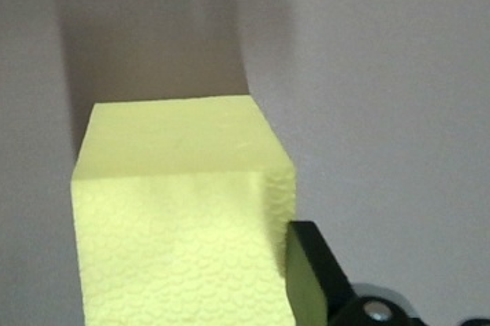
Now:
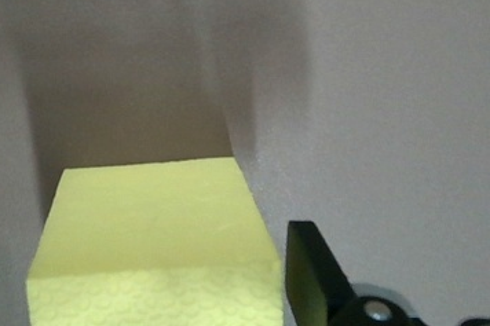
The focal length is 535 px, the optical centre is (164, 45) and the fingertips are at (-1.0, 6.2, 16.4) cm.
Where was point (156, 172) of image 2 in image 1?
[179, 106]
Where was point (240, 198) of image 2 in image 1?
[256, 125]
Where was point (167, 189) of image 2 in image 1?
[189, 118]
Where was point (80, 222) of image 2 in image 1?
[115, 140]
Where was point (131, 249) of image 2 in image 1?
[162, 160]
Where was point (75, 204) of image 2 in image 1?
[108, 128]
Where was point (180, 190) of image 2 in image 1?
[202, 119]
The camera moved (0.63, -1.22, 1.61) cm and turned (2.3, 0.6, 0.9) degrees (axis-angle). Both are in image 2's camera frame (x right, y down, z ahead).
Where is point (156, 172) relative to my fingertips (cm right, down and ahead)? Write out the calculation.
Match in image 1: (179, 106)
Lens distortion: small
With the camera's turn undone = (179, 106) rotated by (-2.3, -0.6, -0.9) degrees = (175, 128)
Parallax in y = 128 - 172 = -44 px
Pixels from centre = 128 - 45 = 83 px
Depth = (focal length * move down - pixels from centre * move ahead) / parallax = (535 * (-1.22) - 83 * 1.61) / (-44) = (-652.7 - 133.63) / (-44) = -786.33 / (-44) = 17.9 cm
Right of the camera = (x - centre x) * depth / focal length = (156 - 164) * 17.9 / 535 = -0.3 cm
Down from the camera = (y - centre y) * depth / focal length = (172 - 45) * 17.9 / 535 = 4.2 cm
From the fingertips = (right, down, depth) - fingertips = (-0.3, 4.2, 17.9) - (-1.0, 6.2, 16.4) = (0.7, -2.0, 1.5) cm
Between the fingers? no
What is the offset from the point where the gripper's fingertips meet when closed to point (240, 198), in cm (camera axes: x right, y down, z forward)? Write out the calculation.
Match in image 1: (256, 125)
Lens distortion: small
With the camera's turn undone = (256, 125) rotated by (-2.3, -0.6, -0.9) degrees = (252, 146)
Parallax in y = 146 - 198 = -52 px
Pixels from centre = 146 - 45 = 101 px
Depth = (focal length * move down - pixels from centre * move ahead) / parallax = (535 * (-1.22) - 101 * 1.61) / (-52) = (-652.7 - 162.61) / (-52) = -815.31 / (-52) = 15.7 cm
Right of the camera = (x - centre x) * depth / focal length = (240 - 164) * 15.7 / 535 = 2.2 cm
Down from the camera = (y - centre y) * depth / focal length = (198 - 45) * 15.7 / 535 = 4.5 cm
From the fingertips = (right, down, depth) - fingertips = (2.2, 4.5, 15.7) - (-1.0, 6.2, 16.4) = (3.2, -1.7, -0.7) cm
Between the fingers? maybe
